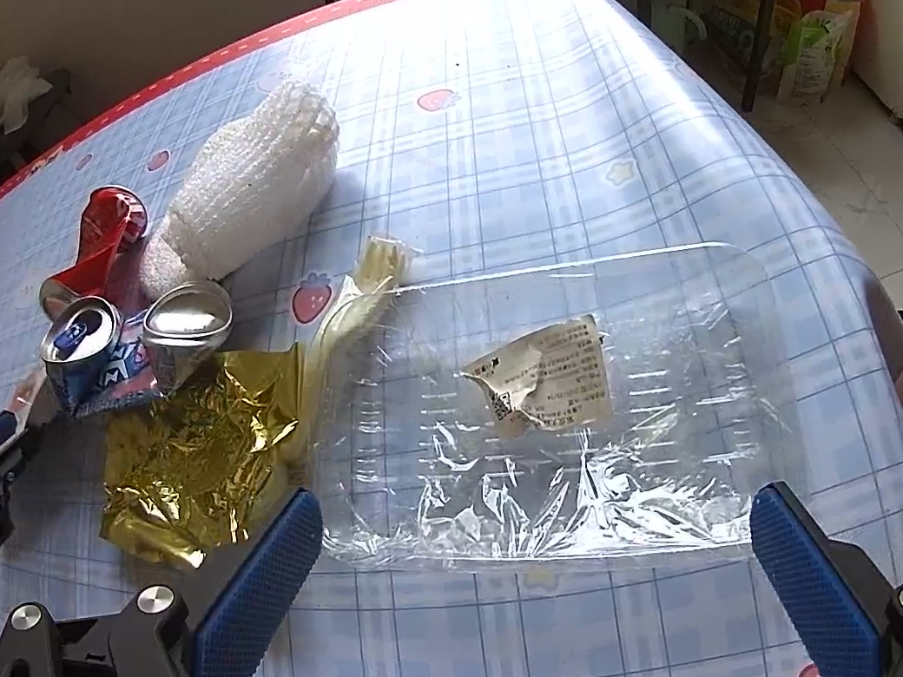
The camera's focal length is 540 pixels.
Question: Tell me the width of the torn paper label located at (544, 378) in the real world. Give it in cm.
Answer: 4.7

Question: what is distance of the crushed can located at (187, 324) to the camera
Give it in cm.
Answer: 22.3

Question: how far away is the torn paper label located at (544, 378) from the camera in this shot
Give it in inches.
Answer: 8.2

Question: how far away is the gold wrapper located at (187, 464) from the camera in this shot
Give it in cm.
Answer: 21.0

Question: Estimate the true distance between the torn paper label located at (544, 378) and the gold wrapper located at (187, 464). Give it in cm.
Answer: 17.3

